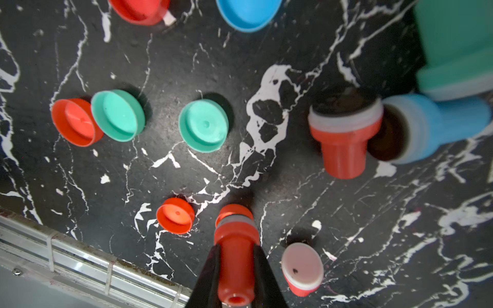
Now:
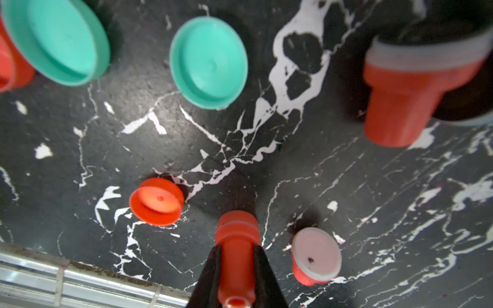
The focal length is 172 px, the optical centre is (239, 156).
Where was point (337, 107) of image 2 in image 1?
[302, 146]
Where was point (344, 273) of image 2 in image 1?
[344, 292]
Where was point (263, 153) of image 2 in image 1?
[249, 180]
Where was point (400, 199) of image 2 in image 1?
[381, 221]
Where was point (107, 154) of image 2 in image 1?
[142, 181]
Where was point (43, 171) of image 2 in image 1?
[104, 191]
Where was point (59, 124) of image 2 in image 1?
[115, 162]
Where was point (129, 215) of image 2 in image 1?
[157, 225]
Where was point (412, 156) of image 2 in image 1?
[380, 183]
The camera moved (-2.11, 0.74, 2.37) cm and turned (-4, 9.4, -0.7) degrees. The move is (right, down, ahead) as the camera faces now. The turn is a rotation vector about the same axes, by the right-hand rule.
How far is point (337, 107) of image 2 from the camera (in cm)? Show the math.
Same point in image 1: (302, 146)
Lens distortion: small
Corrected for the turn = (302, 146) rotated by (4, -9.4, 0.7) degrees = (272, 135)
Disparity in x = 272 - 337 = -65 px
Pixels from centre = 272 - 239 = 33 px
Depth = (focal length × move right - pixels from centre × move ahead) / disparity = (172 × (-2.11) - 33 × 2.37) / (-65) = (-362.92 - 78.21) / (-65) = -441.13 / (-65) = 6.8 cm
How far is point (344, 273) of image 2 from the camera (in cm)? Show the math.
Same point in image 1: (344, 292)
Lens distortion: small, but non-square pixels can throw off triangulation
Depth by eye ≈ 13.0 cm
